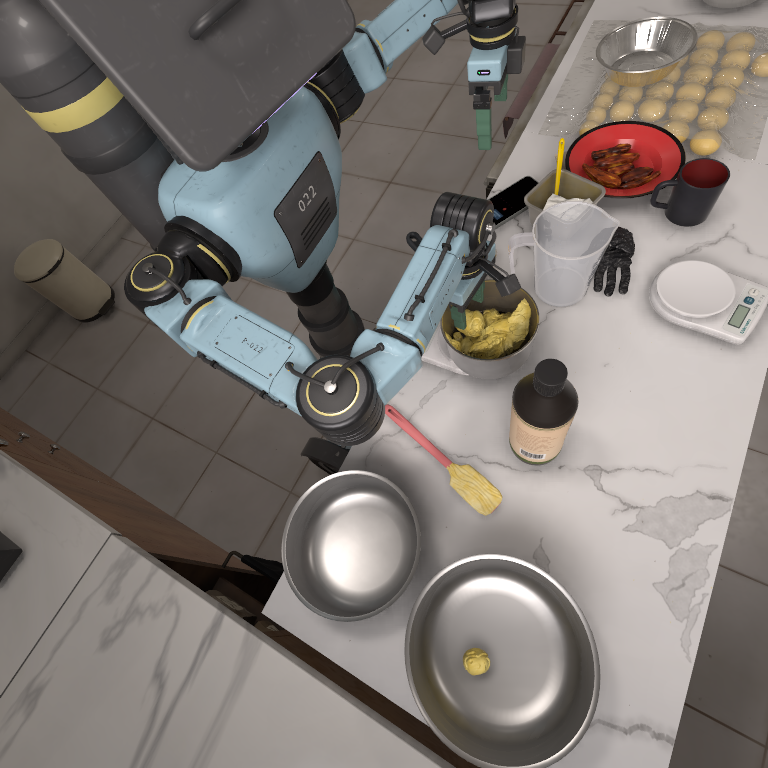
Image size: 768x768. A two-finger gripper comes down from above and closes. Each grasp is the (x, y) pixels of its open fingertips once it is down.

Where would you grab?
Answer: [[456, 648], [495, 672]]

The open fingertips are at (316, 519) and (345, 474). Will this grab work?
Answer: No

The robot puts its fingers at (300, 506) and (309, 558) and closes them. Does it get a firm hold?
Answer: No

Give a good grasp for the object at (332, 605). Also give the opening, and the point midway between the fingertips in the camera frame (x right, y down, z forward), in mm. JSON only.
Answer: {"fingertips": [[358, 511], [360, 464]], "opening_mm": 81, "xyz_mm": [-42, 175, 786]}

